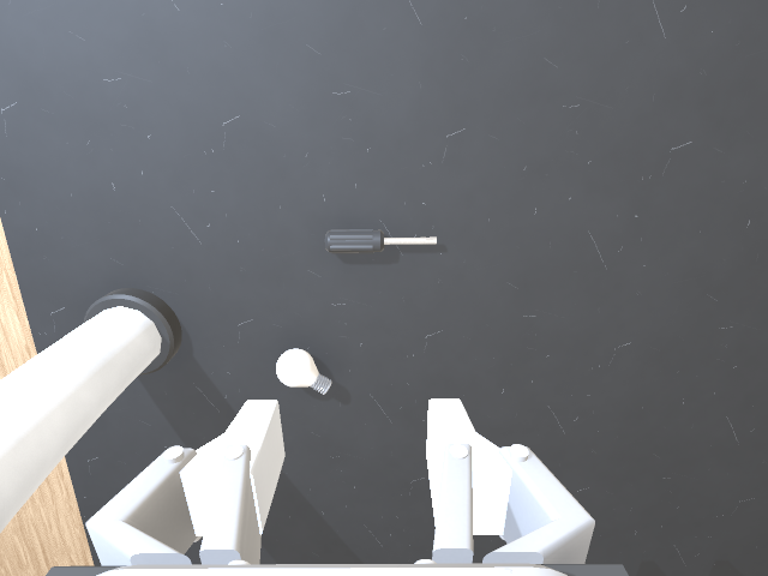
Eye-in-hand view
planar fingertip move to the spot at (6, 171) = 334 mm to the left and 38 mm up
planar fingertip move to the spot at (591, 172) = 191 mm to the right and 39 mm up
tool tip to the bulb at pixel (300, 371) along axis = 246 mm
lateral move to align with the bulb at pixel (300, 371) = 72 mm to the left
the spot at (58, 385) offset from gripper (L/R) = 218 mm to the left
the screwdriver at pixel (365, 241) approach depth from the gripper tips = 263 mm
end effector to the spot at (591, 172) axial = 281 mm
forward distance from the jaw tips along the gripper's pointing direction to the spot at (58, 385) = 143 mm
